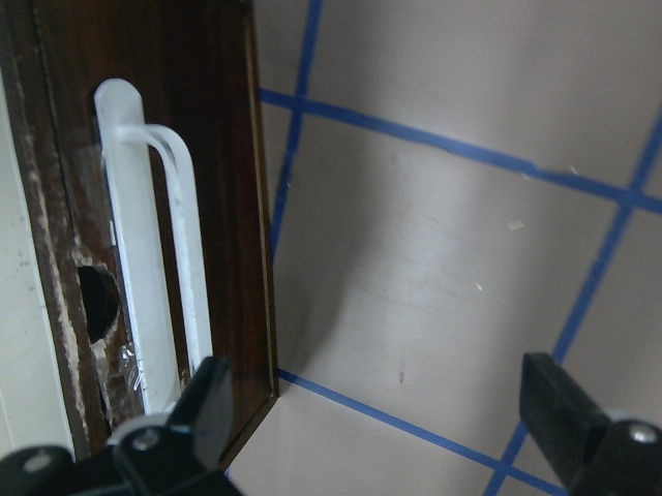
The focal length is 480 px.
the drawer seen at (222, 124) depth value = 325 millimeters
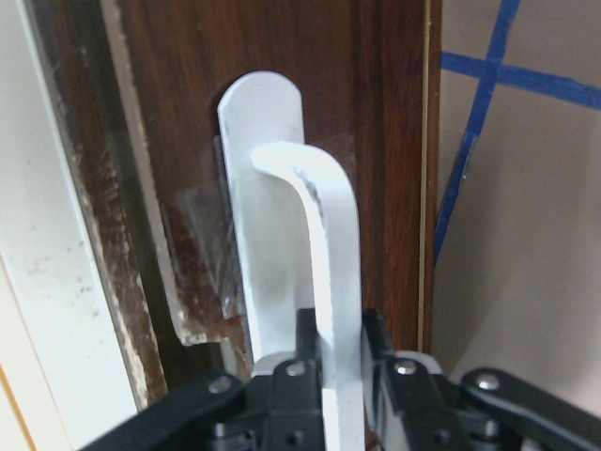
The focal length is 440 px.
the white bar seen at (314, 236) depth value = 128 millimeters
